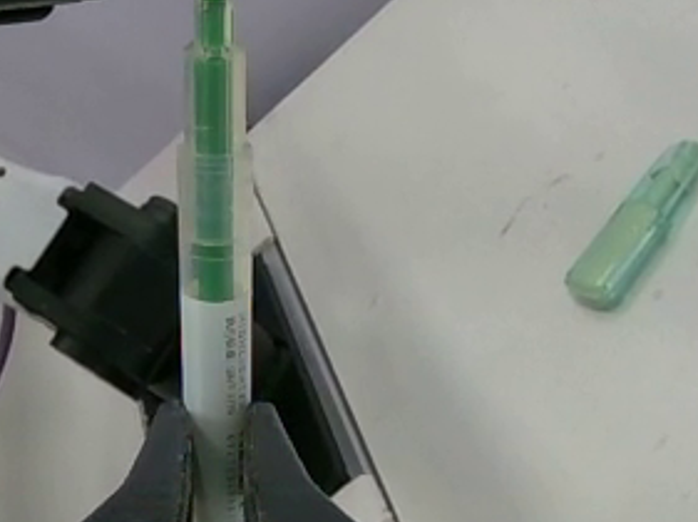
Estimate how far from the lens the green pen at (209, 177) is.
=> Approximately 119 mm.
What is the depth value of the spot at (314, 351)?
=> Approximately 533 mm.
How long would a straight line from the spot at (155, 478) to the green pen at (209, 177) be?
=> Approximately 37 mm.
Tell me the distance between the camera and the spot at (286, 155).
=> Approximately 670 mm.
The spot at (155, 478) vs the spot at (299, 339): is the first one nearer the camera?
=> Yes.
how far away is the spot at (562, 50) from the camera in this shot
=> Approximately 551 mm.
